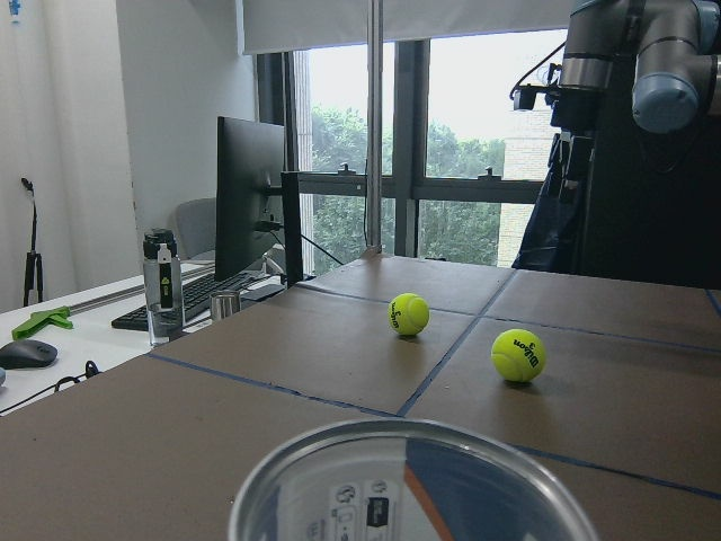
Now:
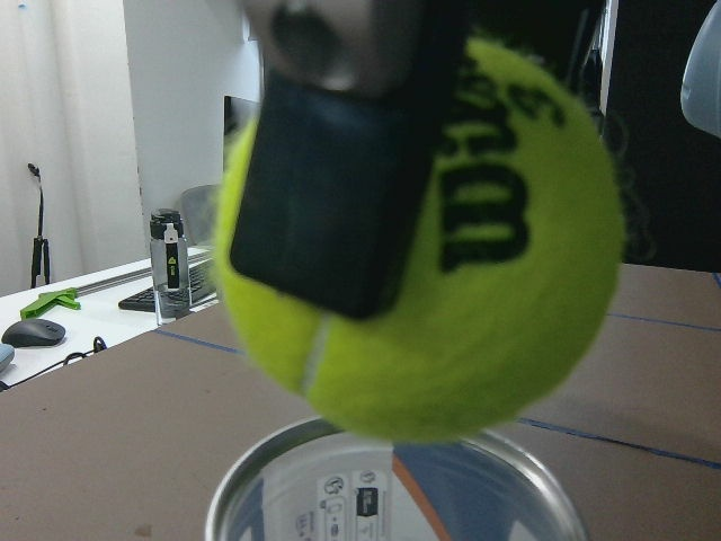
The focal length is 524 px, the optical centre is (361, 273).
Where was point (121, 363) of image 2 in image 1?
[111, 390]
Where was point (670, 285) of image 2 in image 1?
[663, 303]
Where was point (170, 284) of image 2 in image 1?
[163, 304]
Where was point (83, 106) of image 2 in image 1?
[78, 122]
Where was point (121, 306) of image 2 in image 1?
[114, 325]
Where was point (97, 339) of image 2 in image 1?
[89, 363]
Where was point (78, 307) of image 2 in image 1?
[70, 326]
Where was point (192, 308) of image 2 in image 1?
[185, 328]
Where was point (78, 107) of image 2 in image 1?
[72, 123]
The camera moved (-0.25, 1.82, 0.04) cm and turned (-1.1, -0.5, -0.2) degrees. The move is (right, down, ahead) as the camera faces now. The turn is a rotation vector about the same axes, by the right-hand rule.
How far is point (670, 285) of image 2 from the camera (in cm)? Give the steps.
Same point in image 1: (663, 303)
Lens distortion: small
Corrected for the turn = (663, 303) rotated by (1.1, 0.5, 0.2) degrees = (669, 294)
Shift in y = 294 − 285 = 9 px, too small to triangulate
Depth ≈ 102.6 cm
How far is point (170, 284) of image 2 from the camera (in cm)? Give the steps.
Same point in image 1: (163, 304)
Lens distortion: small
Corrected for the turn = (163, 304) rotated by (1.1, 0.5, 0.2) degrees = (168, 293)
Shift in y = 293 − 284 = 9 px, too small to triangulate
Depth ≈ 100.0 cm
